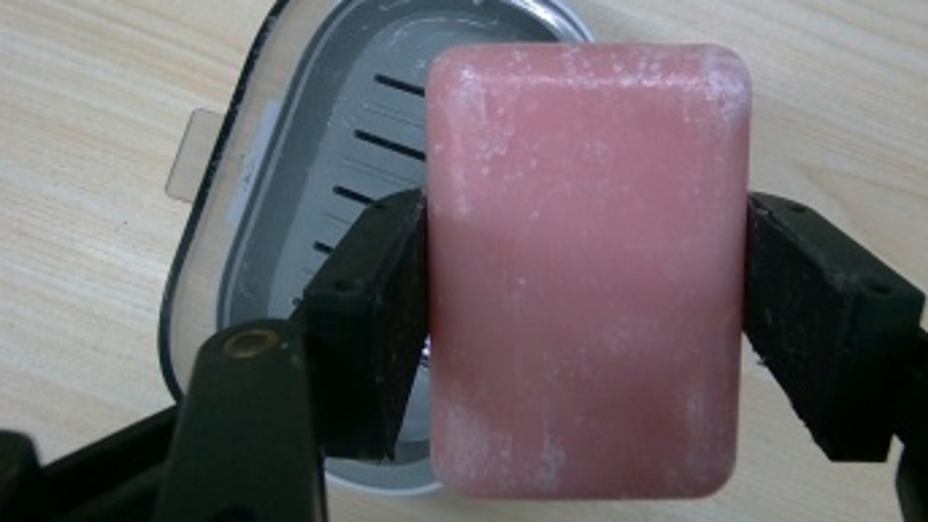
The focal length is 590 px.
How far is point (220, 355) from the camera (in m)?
0.062
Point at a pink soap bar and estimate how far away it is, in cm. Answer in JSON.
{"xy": [585, 187], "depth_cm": 7.9}
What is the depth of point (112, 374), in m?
0.188
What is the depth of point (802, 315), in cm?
7.5
